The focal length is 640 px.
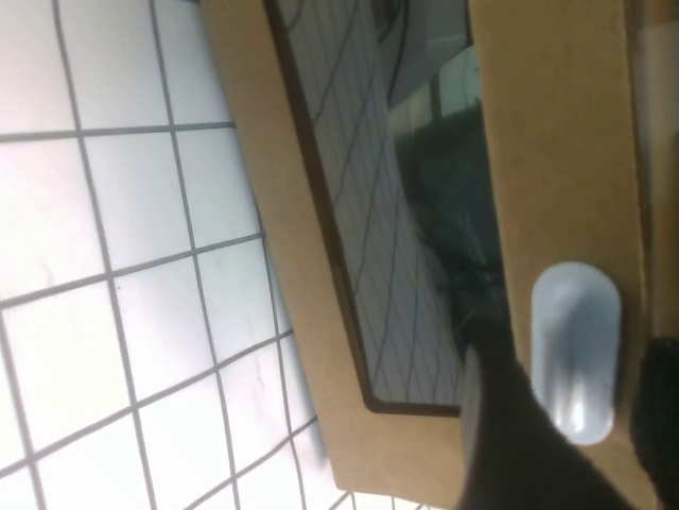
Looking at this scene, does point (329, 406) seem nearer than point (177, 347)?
No

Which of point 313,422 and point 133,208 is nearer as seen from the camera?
point 133,208

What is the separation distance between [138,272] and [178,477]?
81mm

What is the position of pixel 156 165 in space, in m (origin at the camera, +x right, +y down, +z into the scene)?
(-0.067, -0.037, 0.247)

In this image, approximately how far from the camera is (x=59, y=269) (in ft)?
0.696

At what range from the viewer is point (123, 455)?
0.228m

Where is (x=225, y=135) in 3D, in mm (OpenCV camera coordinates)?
(-46, -55, 279)

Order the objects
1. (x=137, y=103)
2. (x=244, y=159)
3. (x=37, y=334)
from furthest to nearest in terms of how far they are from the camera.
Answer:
(x=244, y=159) > (x=137, y=103) > (x=37, y=334)

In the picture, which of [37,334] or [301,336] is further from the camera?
[301,336]

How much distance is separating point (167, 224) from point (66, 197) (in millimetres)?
43

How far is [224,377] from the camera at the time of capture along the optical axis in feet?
0.886

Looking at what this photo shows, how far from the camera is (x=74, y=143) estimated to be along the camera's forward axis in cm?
22.0

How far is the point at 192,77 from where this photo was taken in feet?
0.872

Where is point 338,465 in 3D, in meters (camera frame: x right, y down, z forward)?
(0.004, 0.101, 0.319)

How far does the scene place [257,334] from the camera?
11.34 inches

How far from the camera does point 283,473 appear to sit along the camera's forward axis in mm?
298

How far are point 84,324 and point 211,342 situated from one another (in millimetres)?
60

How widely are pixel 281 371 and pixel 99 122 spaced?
5.40 inches

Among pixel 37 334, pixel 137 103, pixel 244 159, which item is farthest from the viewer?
pixel 244 159

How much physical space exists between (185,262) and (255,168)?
0.169 ft

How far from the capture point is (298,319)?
295mm

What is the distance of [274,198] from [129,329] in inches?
3.23

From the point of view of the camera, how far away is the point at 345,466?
316 mm
